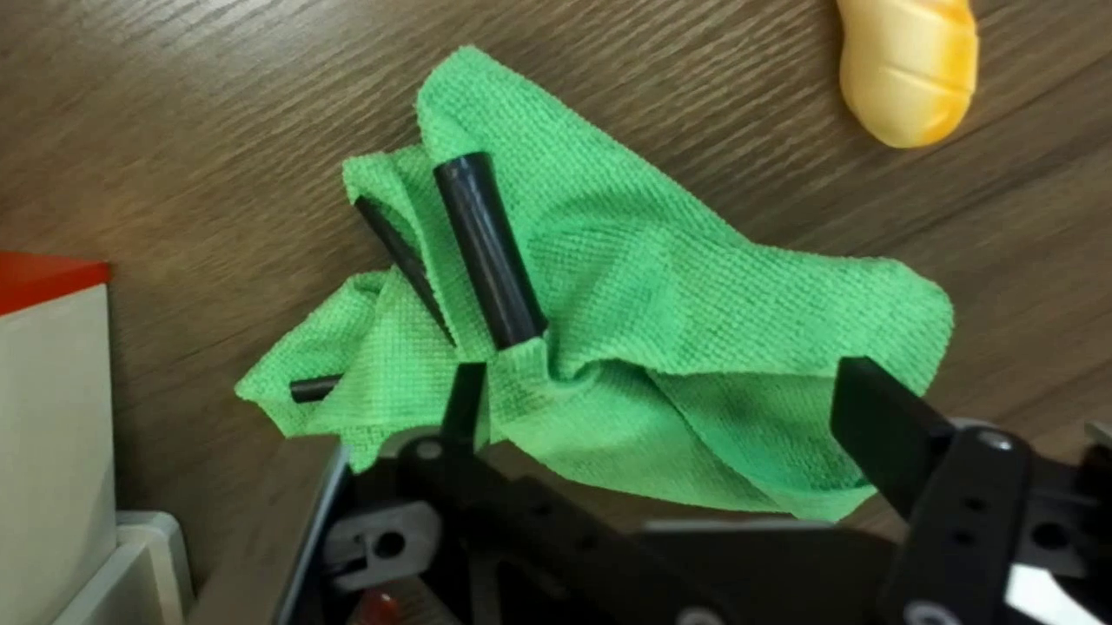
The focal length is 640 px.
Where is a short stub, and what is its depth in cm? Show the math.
Location: (314, 388)
Endpoints: (290, 393), (334, 386)
Span in pixels = sqrt((334 - 290)^2 + (393 - 386)^2) = 45 px
True span ≈ 1.4 cm
Distance from the camera = focal length * true span / span in pixels = 640 * 1.4 / 45 = 19.9 cm
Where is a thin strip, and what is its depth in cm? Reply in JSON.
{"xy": [403, 263], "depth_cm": 18.2}
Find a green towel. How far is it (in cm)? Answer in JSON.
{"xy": [712, 294], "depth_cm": 17.5}
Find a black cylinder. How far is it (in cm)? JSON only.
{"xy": [491, 253], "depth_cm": 16.3}
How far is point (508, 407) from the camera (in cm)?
18.0
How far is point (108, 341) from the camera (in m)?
0.204
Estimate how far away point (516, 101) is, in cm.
17.1
